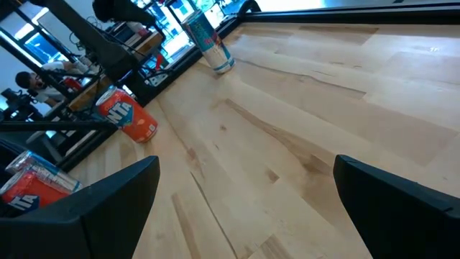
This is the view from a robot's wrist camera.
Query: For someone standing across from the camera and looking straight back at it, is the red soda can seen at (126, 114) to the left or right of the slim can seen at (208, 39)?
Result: Right.
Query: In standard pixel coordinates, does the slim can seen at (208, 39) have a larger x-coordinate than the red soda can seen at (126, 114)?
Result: Yes.
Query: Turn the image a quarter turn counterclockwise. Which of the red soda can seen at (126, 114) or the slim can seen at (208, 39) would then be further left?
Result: The slim can.
